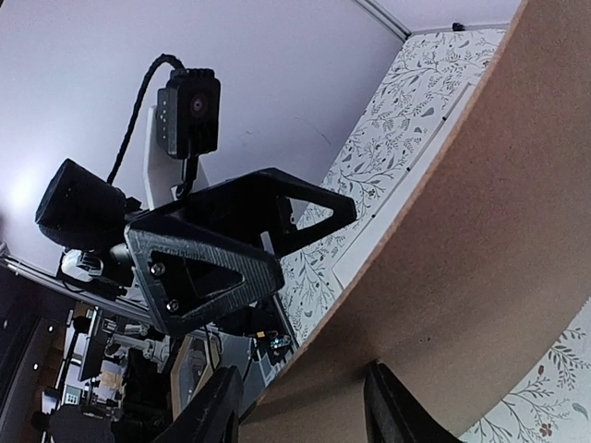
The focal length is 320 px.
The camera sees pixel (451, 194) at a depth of 68 millimetres.
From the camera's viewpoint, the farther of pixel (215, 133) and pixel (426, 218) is pixel (215, 133).
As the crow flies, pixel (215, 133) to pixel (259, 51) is 559 millimetres.
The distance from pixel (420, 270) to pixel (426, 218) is 15 millimetres.
